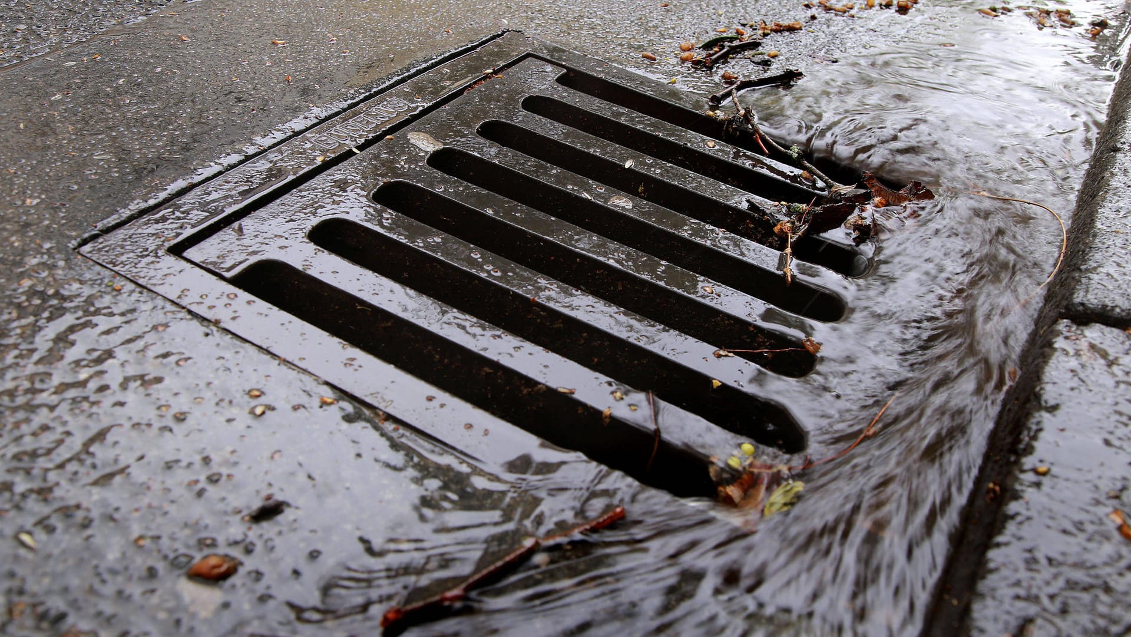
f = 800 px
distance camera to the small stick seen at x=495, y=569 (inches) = 13.7
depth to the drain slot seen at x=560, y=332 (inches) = 18.8
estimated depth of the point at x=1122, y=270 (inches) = 18.7
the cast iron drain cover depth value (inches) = 21.0
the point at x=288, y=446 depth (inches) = 15.3
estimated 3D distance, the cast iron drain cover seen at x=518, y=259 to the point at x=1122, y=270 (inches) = 14.4
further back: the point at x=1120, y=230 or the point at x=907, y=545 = point at x=1120, y=230
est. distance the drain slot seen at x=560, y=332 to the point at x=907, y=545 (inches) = 8.5
